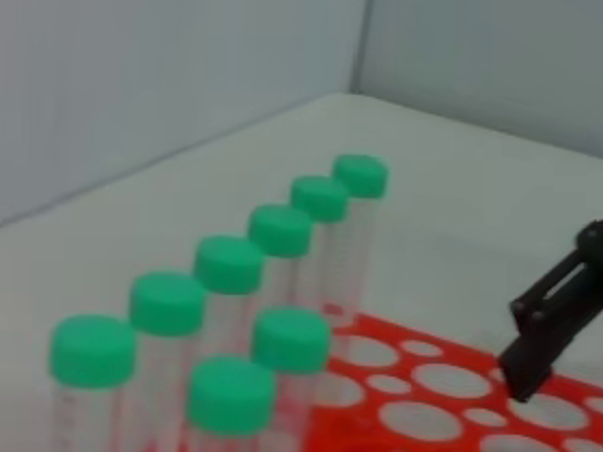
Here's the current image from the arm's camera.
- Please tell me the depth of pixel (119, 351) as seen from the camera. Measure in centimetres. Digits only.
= 32.3
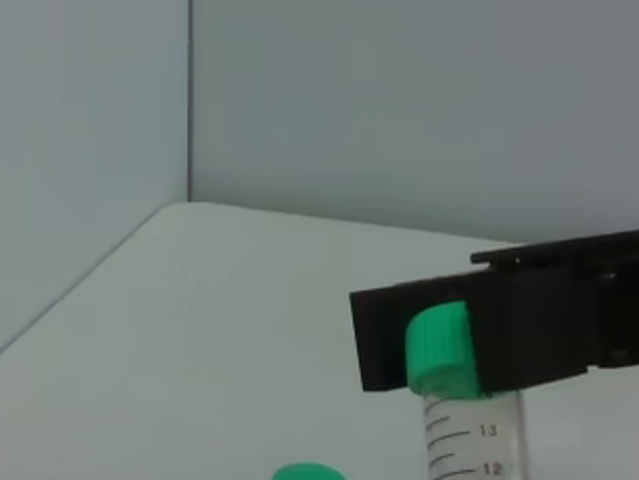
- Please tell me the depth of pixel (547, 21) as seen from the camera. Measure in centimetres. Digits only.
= 72.7
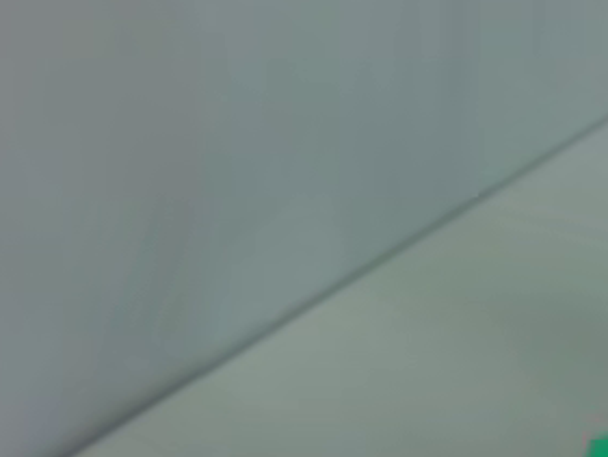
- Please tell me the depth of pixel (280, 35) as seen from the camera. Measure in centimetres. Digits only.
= 51.4
